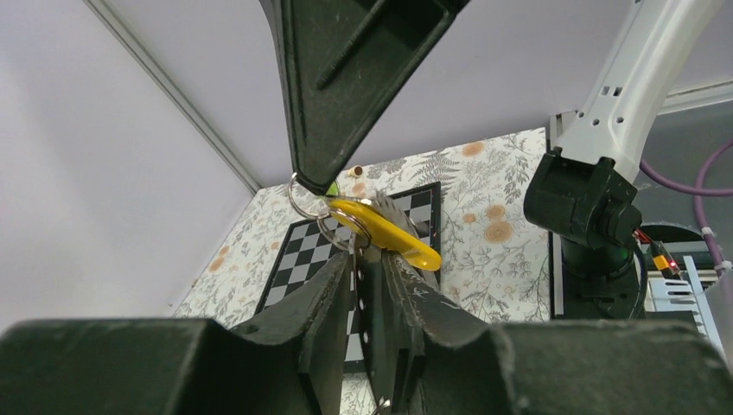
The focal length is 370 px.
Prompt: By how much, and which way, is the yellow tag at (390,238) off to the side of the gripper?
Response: Lining my fingers up with the yellow tag at (390,238) takes a sideways move of 1.1 centimetres right.

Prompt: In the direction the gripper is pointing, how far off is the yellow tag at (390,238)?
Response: Ignoring sideways offset, the yellow tag at (390,238) is ahead of the fingertips along the tool axis by 0.5 centimetres.

